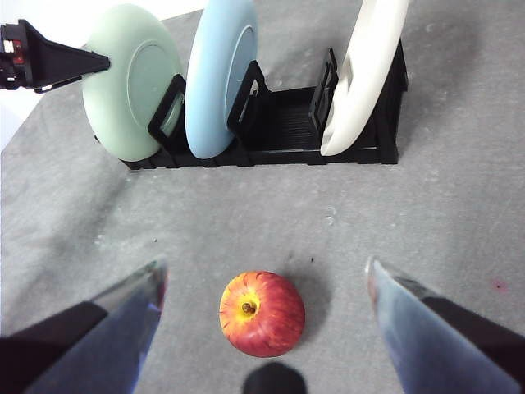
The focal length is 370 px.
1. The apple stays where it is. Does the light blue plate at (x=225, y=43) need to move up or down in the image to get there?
down
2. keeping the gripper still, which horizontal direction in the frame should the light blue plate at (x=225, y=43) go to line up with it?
right
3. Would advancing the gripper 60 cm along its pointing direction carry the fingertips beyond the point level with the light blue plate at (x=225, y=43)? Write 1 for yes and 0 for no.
1
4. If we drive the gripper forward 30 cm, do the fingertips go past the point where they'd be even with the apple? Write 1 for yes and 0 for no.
1
